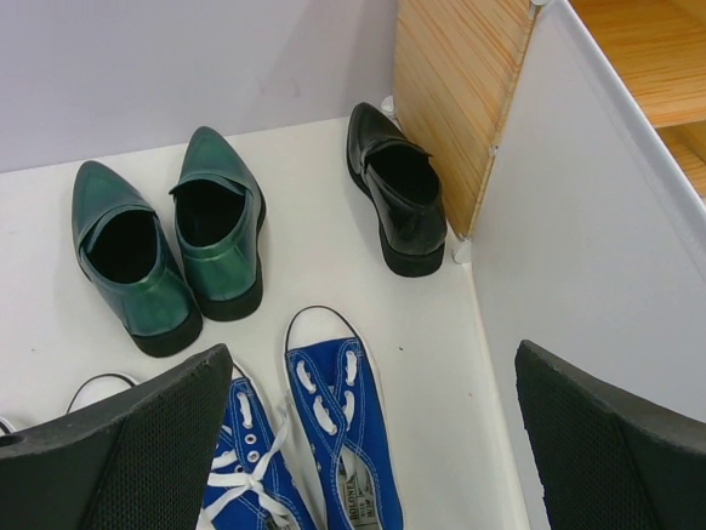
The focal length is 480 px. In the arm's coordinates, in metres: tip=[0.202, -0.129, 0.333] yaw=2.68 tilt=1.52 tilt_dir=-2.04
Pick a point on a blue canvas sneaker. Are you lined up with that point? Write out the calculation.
Blue canvas sneaker: pixel (254, 506)
Going straight down, the gripper lands at: (361, 525)
Offset right in the picture ≈ -0.086 m
Offset up in the picture ≈ 0.013 m
Picture right, in the arm's axes = (cos(yaw), sin(yaw)) = (cos(2.68), sin(2.68)) = (-0.895, 0.445)
Picture up, in the arm's axes = (-sin(yaw), cos(yaw)) = (-0.445, -0.895)
Move = offset right × picture right + offset up × picture up = -0.086 × (-0.895, 0.445) + 0.013 × (-0.445, -0.895) = (0.071, -0.050) m
Goal = tip + move = (0.202, -0.129) + (0.071, -0.050) = (0.273, -0.179) m
Length of the move = √(0.071² + (-0.050)²) = 0.087 m
Lined up (within 0.02 m)? 0.087 ≥ 0.02, so no
